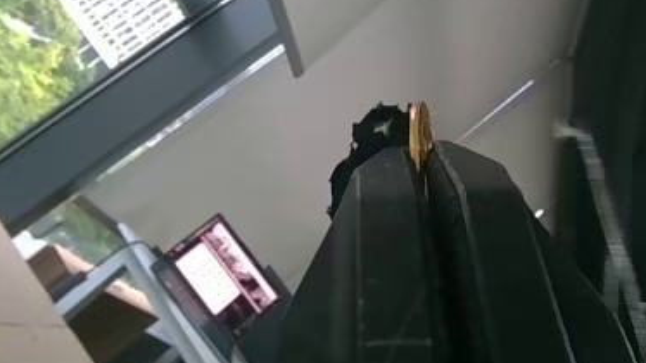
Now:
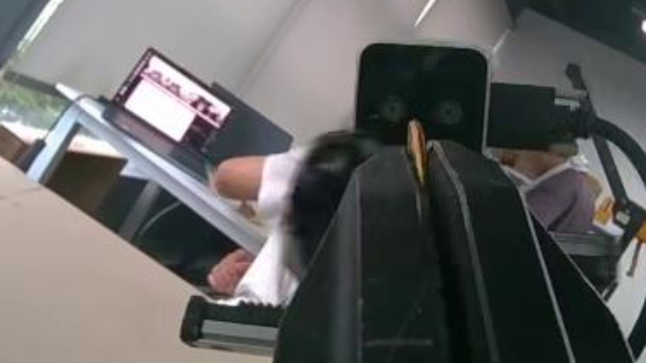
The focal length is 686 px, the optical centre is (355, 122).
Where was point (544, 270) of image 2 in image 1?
on the gripper
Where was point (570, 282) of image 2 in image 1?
on the gripper
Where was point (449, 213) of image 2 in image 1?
on the gripper
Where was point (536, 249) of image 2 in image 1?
on the gripper
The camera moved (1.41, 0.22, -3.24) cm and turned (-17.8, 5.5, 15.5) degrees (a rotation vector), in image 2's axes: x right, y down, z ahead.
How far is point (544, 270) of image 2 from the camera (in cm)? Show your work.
In image 1: it moves with the camera, so can't triangulate
Depth by eye: about 6.4 cm
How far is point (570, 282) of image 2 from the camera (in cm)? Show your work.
In image 1: it moves with the camera, so can't triangulate
Depth by eye: about 6.5 cm
